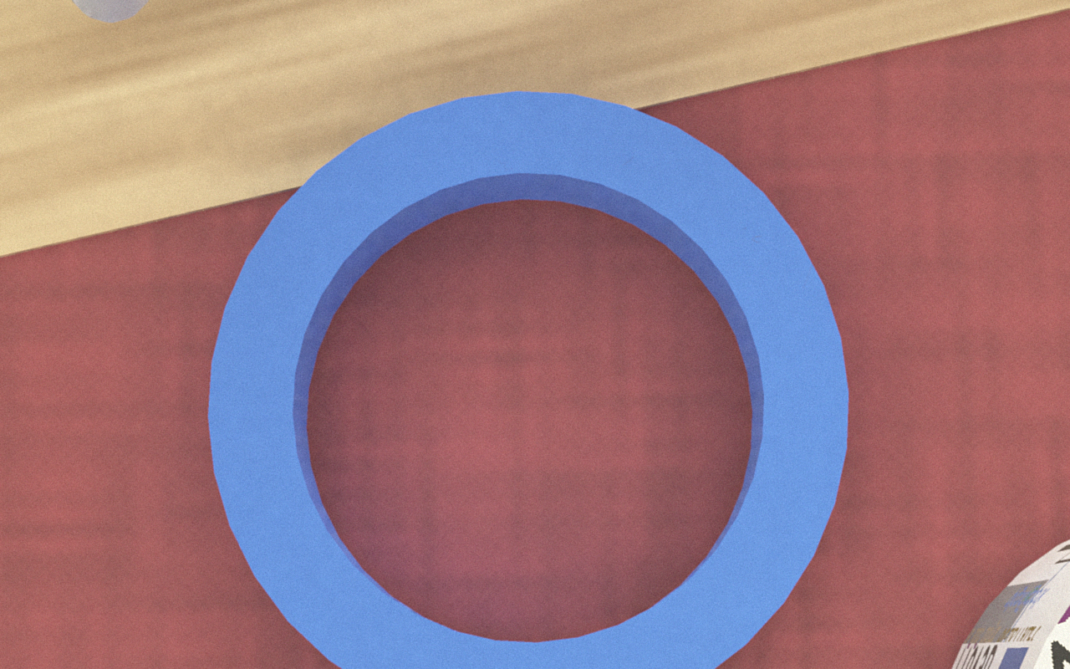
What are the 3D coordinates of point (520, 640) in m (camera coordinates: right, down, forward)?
(-0.002, 0.052, 0.434)

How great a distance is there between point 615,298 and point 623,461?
0.028 m

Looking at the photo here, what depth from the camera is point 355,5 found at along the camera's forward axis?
0.446 metres

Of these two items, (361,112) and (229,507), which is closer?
(229,507)

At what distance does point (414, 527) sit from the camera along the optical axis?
1.431 ft

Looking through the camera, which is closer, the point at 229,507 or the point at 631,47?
the point at 229,507

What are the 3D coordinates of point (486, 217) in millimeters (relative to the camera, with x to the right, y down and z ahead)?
(-8, -20, 443)

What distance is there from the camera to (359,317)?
1.447 ft

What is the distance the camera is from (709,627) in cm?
40.8

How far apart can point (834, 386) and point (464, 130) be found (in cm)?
7.3

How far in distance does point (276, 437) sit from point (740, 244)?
0.266 ft

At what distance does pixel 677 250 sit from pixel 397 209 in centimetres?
5.0

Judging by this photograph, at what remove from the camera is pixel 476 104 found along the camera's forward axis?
0.419 m

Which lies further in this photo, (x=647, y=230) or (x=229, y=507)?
(x=647, y=230)

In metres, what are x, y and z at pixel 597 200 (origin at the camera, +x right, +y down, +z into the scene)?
(0.011, -0.023, 0.433)

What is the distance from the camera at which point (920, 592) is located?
0.434 m

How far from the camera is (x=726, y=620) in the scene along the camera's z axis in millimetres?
408

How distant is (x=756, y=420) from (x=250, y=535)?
8.6cm

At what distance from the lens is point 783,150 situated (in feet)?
1.457

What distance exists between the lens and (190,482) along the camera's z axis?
43.7cm

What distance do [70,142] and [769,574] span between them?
142 millimetres
